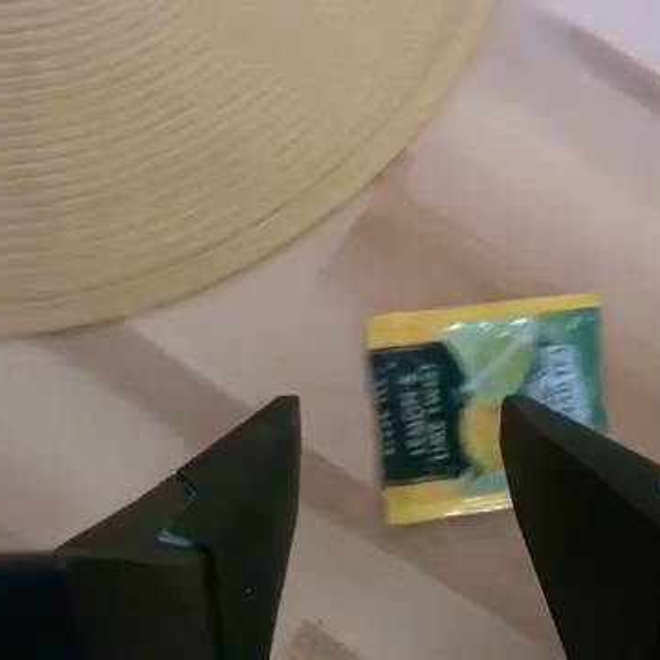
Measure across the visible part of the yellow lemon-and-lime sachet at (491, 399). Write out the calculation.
Real size ~ 6.3 cm
Edge pixels: (481, 306), (503, 506)
Apparent size = sqrt((503 - 481)**2 + (506 - 306)**2) = 201 px
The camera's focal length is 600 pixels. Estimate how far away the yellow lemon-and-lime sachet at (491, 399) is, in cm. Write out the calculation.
Depth = focal length * real size / apparent size = 600 * 6.3 / 201 = 18.8 cm
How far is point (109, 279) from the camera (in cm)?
19.0
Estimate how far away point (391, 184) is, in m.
0.199
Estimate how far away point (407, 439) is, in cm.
18.7
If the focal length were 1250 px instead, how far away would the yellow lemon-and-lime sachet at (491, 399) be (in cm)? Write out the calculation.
Depth = focal length * real size / apparent size = 1250 * 6.3 / 201 = 39.2 cm
